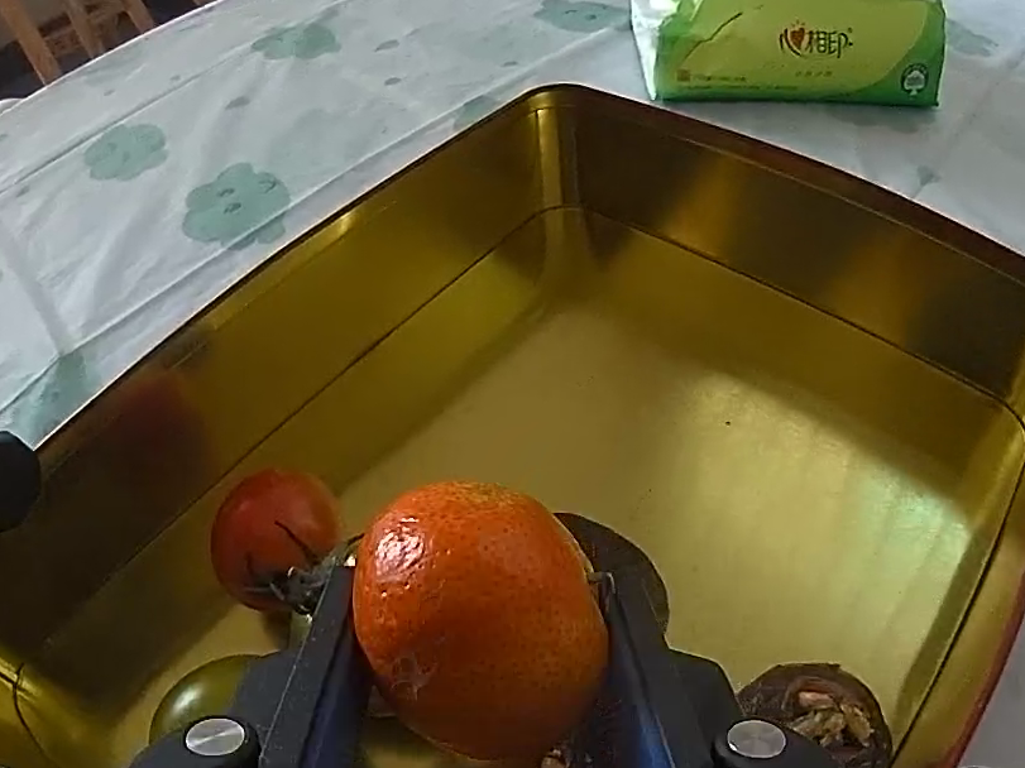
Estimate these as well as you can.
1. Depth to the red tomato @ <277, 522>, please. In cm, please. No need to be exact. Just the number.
16
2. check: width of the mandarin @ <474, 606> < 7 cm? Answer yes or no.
yes
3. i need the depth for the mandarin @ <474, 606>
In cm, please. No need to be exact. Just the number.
9
